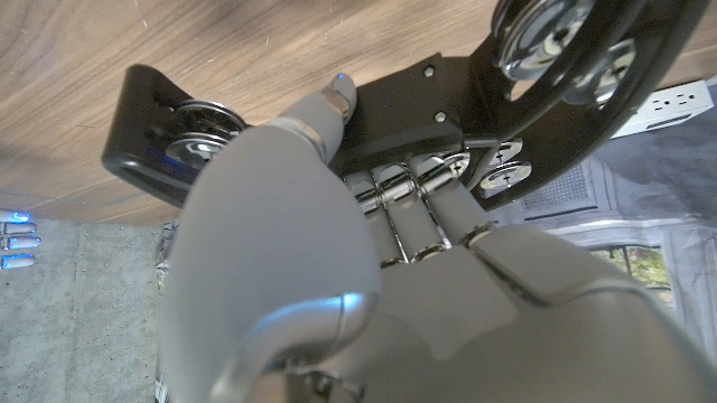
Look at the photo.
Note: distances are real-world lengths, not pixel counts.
* **dist point (x=362, y=44) to point (x=65, y=209):** 84.7 centimeters
* **lens-to-point (x=65, y=209) distance:** 63.5 centimeters
* **point (x=128, y=231) z-depth:** 87.5 centimeters
* **farther from lens, point (x=362, y=44) or point (x=96, y=288):** point (x=96, y=288)
* **point (x=115, y=326) distance from viewpoint:** 80.2 centimeters
* **depth to point (x=309, y=76):** 29.4 centimeters
